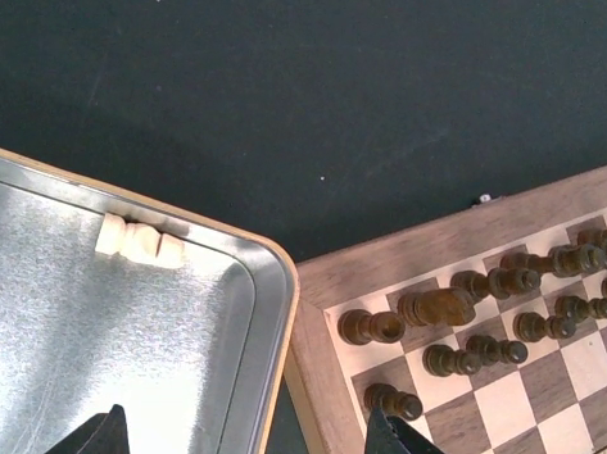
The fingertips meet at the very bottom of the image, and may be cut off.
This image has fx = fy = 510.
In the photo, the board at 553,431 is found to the right of the gripper.
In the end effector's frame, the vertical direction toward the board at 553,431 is down.
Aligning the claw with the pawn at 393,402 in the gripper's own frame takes 63 mm to the right and 79 mm down.
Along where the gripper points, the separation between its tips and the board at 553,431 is 127 mm.
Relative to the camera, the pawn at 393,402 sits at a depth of 222 mm.
